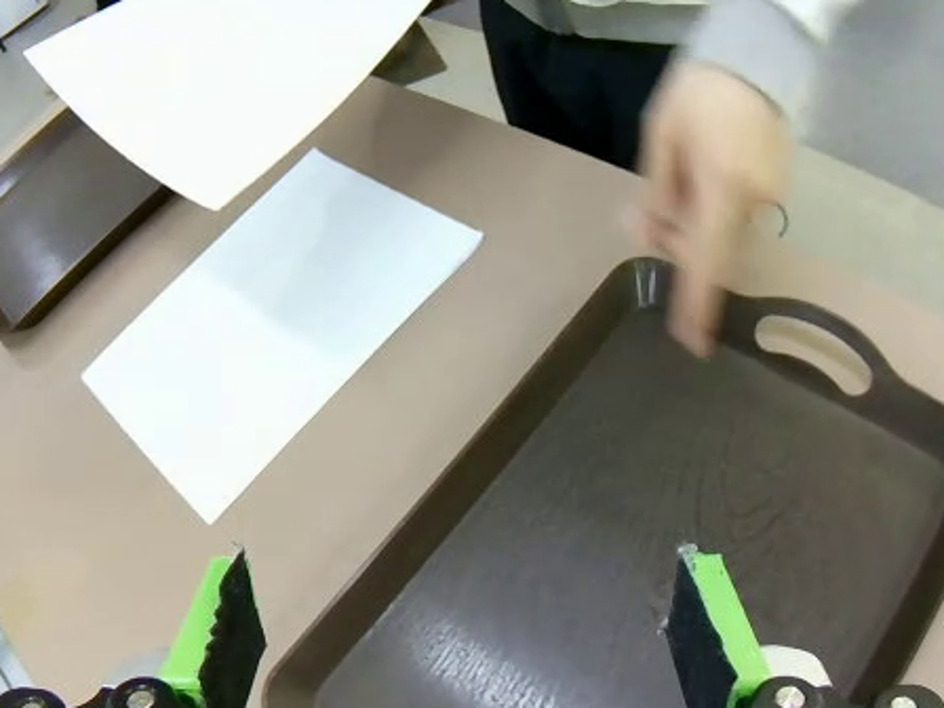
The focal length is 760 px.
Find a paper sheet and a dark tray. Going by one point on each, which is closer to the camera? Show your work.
Paper sheet: pixel (258, 333), depth ≈ 58.2 cm
Dark tray: pixel (487, 677), depth ≈ 39.8 cm
Compare the depths: 39.8 < 58.2
Closer to the camera: dark tray
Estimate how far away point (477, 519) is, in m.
0.45
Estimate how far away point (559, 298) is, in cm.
54.1
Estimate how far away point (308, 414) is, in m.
0.53
